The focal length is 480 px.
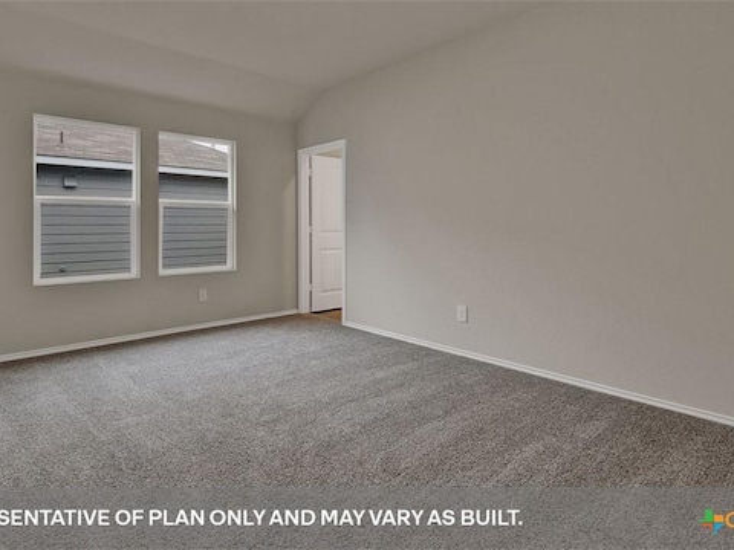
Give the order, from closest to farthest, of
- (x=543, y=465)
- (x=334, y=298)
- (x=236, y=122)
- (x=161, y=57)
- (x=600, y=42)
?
(x=543, y=465) < (x=600, y=42) < (x=161, y=57) < (x=236, y=122) < (x=334, y=298)

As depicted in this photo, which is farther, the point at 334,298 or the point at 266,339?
the point at 334,298

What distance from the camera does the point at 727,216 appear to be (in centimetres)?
268

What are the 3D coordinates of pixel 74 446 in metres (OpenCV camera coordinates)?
(-1.41, 0.83, 2.18)

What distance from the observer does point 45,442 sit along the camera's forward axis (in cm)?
221

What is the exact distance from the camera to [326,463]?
211 cm

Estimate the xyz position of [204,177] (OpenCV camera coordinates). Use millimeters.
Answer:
(-1703, -1011, 4833)

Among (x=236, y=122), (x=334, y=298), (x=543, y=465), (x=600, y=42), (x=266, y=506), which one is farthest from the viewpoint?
(x=334, y=298)

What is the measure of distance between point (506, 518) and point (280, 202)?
4367 mm

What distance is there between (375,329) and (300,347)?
0.89 meters

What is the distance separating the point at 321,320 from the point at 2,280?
119 inches

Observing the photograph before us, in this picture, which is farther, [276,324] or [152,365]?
[276,324]

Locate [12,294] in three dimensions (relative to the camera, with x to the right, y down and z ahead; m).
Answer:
(-2.85, 0.15, 3.62)

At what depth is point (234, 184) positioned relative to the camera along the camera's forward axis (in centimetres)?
502

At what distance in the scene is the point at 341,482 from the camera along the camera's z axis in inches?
77.2

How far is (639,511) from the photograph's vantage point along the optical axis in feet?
6.02

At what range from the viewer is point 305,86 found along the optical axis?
4.88m

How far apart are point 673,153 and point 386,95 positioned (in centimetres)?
245

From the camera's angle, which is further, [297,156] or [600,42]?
[297,156]

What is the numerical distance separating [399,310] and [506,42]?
2.35 metres

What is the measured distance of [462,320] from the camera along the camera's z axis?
3968mm

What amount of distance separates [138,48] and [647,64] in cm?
356

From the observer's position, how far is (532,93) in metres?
3.43
